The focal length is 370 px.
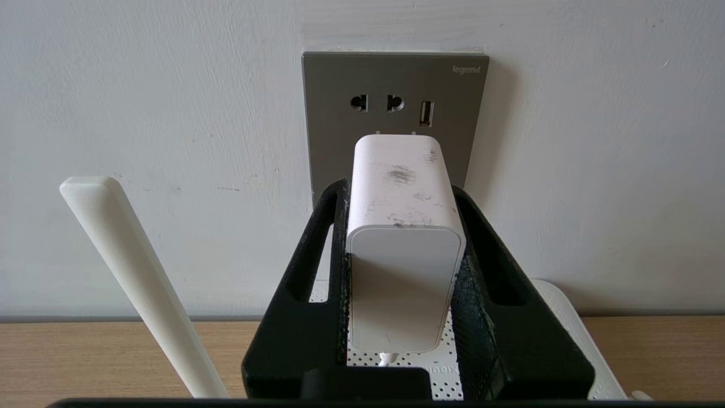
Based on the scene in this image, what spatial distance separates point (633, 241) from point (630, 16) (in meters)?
0.14

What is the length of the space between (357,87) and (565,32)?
0.10 metres

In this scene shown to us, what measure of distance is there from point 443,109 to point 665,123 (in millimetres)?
121

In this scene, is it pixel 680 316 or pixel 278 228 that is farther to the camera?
pixel 680 316

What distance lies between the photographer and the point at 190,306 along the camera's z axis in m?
0.27

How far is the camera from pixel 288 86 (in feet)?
0.58

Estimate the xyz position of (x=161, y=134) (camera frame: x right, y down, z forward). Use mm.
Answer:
(-104, -40, 190)

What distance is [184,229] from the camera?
0.749 ft

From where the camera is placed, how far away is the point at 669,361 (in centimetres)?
23.4

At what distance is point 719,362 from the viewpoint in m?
0.23

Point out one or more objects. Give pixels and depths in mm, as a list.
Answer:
- small white cube-shaped adapter [403, 249]: 92 mm
- dark grey square wall socket [340, 131]: 183 mm
- thin white stick antenna [141, 288]: 116 mm
- flat white perforated router [571, 318]: 224 mm

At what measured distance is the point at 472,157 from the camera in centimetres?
20.1

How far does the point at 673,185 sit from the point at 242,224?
0.26 m

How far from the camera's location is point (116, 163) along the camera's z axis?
20.1cm

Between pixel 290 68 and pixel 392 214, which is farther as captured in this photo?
pixel 290 68

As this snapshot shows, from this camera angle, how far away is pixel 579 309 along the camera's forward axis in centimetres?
27.0

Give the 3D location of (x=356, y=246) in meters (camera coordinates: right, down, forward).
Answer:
(-0.001, 0.009, 0.092)
